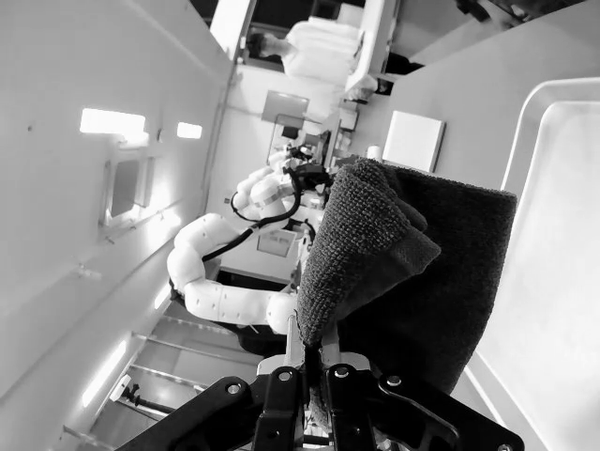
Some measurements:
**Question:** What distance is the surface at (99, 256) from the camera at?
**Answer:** 2.66m

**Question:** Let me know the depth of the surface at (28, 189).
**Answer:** 1.58m

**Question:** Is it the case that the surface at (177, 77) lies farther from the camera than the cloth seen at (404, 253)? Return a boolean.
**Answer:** True

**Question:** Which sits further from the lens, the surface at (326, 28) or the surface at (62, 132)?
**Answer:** The surface at (326, 28)

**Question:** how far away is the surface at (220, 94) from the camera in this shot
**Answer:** 5.53m

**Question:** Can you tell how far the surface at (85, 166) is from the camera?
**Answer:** 2.22m

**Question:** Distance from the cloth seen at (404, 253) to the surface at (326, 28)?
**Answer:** 2.46m

